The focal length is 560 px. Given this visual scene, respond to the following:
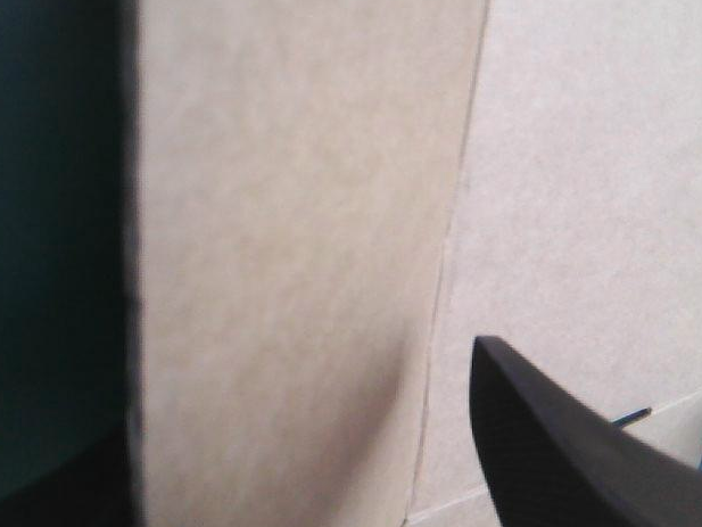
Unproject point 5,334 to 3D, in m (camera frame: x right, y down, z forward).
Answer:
(-0.062, 0.013, 0.103)

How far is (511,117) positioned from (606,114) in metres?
0.037

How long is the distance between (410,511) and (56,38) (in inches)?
6.39

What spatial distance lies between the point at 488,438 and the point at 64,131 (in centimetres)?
9.4

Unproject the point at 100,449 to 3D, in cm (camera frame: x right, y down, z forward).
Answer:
(-3.5, 2.6, 8.1)

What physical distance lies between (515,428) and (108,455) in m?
0.062

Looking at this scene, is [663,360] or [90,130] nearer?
[90,130]

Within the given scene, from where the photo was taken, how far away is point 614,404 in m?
0.226

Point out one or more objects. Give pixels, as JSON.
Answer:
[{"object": "board", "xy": [292, 217]}]

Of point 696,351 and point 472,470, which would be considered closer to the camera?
point 472,470

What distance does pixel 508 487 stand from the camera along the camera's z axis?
0.329ft

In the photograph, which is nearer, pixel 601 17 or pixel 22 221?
pixel 22 221

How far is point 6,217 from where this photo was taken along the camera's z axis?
0.314 ft

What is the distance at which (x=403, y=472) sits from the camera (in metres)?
0.162

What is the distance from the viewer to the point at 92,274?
0.106 m

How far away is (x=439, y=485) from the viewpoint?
18.9 cm

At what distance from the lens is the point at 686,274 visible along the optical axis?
0.716 feet

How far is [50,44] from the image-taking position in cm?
9.0
